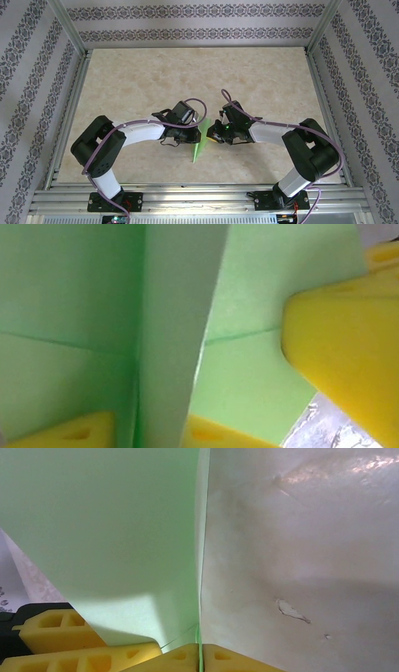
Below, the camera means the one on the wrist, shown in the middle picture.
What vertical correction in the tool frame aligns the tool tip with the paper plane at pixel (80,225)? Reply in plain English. About 42 millimetres up.
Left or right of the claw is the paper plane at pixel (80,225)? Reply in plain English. For the paper plane at pixel (80,225), it's left.
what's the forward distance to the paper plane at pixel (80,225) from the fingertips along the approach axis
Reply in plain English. 14 millimetres from the fingertips.
